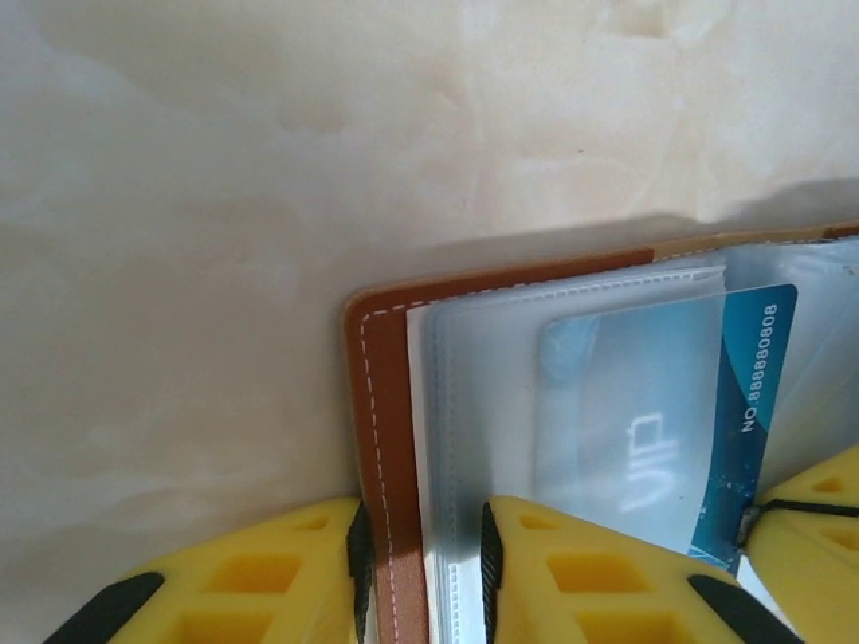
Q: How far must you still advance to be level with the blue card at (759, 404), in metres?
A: 0.019 m
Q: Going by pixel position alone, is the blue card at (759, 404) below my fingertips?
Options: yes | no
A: no
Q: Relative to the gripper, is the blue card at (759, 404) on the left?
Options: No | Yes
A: No
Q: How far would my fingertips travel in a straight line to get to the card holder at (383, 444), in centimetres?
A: 1.9 cm
